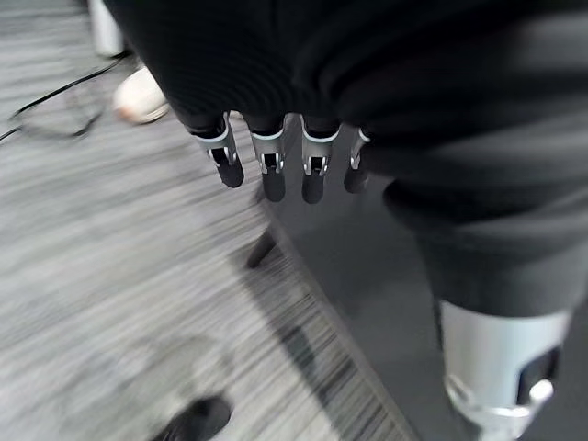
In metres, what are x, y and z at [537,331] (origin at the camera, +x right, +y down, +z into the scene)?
(0.056, 0.022, 0.067)

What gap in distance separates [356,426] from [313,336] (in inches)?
8.03

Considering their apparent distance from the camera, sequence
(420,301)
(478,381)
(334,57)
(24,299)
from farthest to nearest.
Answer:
(24,299) → (420,301) → (478,381) → (334,57)

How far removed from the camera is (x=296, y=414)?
56.4 centimetres

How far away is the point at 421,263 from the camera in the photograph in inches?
11.00

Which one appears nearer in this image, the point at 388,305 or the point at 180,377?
the point at 388,305

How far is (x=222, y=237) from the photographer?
63.4 cm

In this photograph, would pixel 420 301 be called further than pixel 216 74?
Yes

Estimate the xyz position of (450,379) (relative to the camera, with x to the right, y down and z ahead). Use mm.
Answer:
(47, 45, 90)

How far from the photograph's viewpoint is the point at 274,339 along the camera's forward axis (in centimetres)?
59.9

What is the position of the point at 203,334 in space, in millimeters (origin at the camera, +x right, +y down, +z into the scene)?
(-185, 187, 547)

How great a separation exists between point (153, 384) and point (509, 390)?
555 millimetres

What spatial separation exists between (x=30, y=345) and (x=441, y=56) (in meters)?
0.63

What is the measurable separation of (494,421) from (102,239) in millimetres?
626

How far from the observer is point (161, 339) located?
0.52m

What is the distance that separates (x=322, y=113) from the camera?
8.1 centimetres

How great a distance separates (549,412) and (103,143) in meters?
0.80

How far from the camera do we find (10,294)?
45.4cm

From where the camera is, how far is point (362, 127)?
6.7cm

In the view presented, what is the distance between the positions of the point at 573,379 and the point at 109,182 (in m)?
0.73

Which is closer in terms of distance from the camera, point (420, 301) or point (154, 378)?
point (420, 301)

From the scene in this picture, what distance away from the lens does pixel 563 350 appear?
20.9 centimetres

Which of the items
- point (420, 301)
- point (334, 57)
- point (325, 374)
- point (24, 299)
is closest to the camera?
point (334, 57)
